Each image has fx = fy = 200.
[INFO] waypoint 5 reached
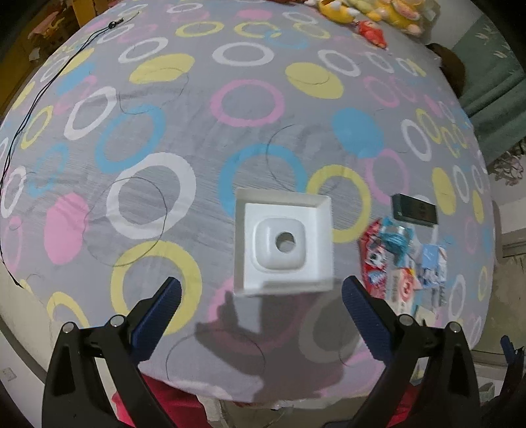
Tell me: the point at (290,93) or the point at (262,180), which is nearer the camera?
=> the point at (262,180)
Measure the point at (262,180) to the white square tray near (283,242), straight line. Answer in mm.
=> 73 millimetres
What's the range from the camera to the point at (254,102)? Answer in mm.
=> 248 millimetres
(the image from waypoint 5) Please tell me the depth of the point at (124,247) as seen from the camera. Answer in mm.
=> 182 millimetres
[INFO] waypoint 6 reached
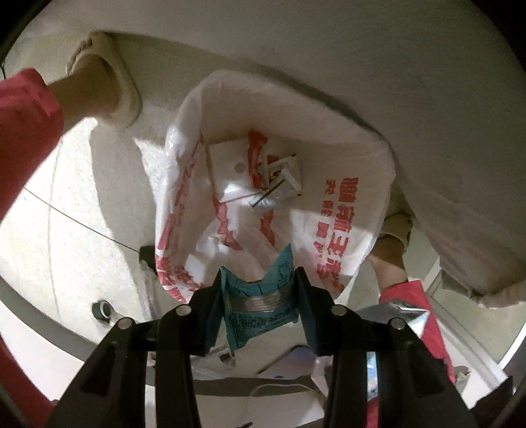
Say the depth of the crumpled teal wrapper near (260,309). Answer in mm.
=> 93 millimetres
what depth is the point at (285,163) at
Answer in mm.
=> 358 millimetres
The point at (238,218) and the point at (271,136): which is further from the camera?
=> the point at (238,218)
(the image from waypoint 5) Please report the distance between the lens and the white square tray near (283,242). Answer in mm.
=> 213 millimetres
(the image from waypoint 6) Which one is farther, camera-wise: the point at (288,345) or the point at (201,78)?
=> the point at (288,345)
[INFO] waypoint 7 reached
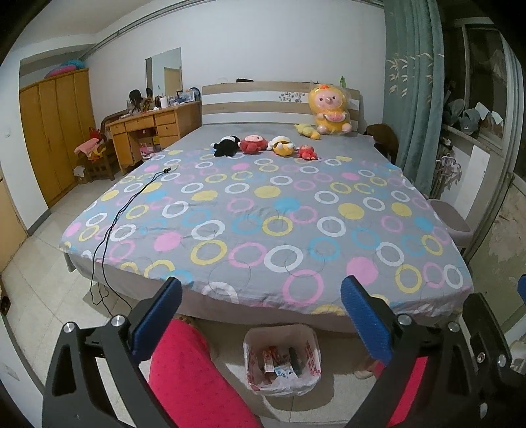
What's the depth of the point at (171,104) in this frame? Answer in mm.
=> 1829 millimetres
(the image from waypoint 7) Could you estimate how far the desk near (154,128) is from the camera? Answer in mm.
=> 1989 millimetres
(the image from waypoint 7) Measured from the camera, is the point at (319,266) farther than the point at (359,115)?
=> no
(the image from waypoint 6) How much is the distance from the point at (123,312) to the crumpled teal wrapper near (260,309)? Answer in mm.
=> 543 millimetres
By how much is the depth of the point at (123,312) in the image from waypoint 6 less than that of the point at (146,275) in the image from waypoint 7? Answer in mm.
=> 81 millimetres
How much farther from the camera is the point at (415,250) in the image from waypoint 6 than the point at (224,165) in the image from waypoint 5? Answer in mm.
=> 414 millimetres
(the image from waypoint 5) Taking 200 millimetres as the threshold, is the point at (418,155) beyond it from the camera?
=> yes
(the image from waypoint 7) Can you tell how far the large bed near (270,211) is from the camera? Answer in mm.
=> 744 millimetres
